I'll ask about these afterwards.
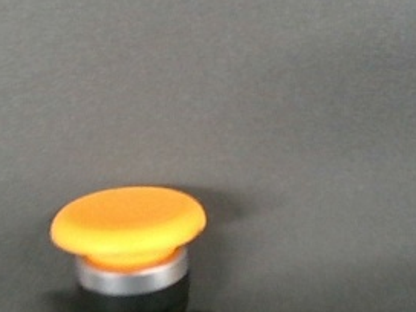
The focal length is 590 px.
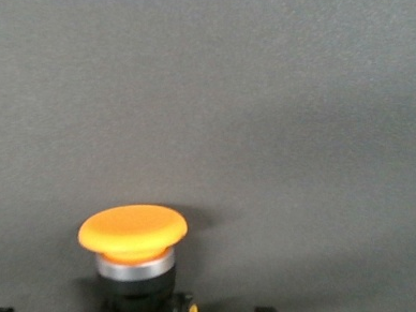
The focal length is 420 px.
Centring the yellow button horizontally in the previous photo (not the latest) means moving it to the right.
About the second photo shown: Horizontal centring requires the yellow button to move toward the right.
